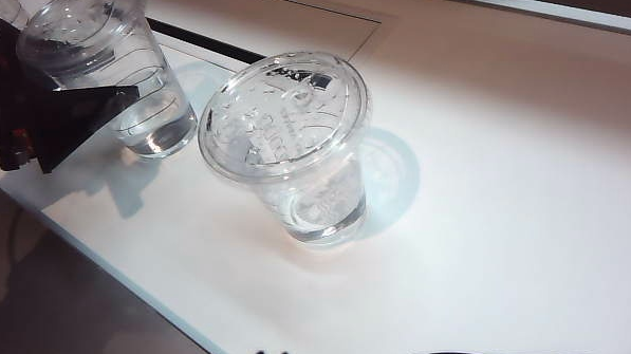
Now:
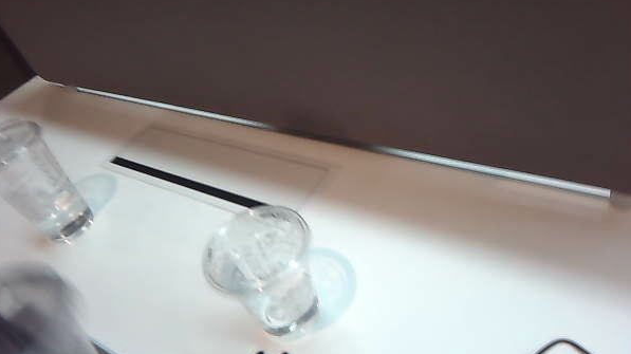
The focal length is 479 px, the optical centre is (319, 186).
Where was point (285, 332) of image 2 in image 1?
[318, 237]
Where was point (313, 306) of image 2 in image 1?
[360, 206]
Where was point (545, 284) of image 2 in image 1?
out of view
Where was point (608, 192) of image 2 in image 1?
out of view
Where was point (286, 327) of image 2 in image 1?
[320, 231]
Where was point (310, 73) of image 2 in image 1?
out of view
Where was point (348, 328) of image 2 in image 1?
[407, 238]
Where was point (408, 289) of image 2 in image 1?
[498, 188]
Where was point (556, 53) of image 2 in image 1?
out of view
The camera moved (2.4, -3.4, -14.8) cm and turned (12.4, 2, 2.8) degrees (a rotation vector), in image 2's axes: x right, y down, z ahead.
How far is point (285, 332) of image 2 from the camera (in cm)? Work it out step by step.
In image 1: (318, 237)
Lens distortion: small
Corrected for the turn = (318, 237) rotated by (-12.4, -2, -2.8) degrees = (306, 347)
Shift in x = 306 − 285 = 21 px
Pixels from centre = 306 − 319 = -13 px
Depth = (focal length × move right − pixels from centre × move ahead) / shift = (479 × 2.4 − (-13) × (-14.8)) / 21 = (1149.6 − 192.4) / 21 = 957.2 / 21 = 45.6 cm
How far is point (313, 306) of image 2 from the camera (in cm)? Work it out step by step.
In image 1: (360, 206)
Lens distortion: small
Corrected for the turn = (360, 206) rotated by (-12.4, -2, -2.8) degrees = (348, 311)
Shift in x = 348 − 313 = 35 px
Pixels from centre = 348 − 319 = 29 px
Depth = (focal length × move right − pixels from centre × move ahead) / shift = (479 × 2.4 − 29 × (-14.8)) / 35 = (1149.6 − (-429.2)) / 35 = 1578.8 / 35 = 45.1 cm
